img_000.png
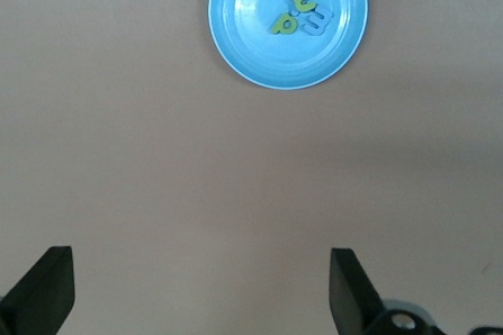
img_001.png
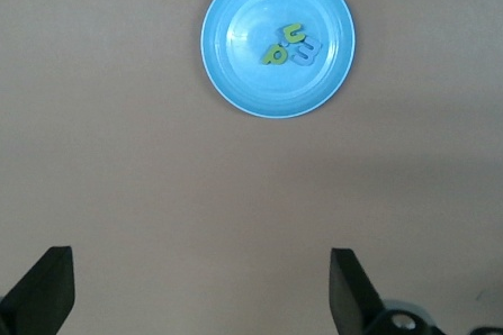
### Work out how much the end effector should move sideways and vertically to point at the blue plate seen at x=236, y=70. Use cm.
right by 2.1 centimeters; up by 7.6 centimeters

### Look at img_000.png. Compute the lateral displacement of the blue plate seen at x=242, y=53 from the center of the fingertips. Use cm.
right by 2.8 centimeters

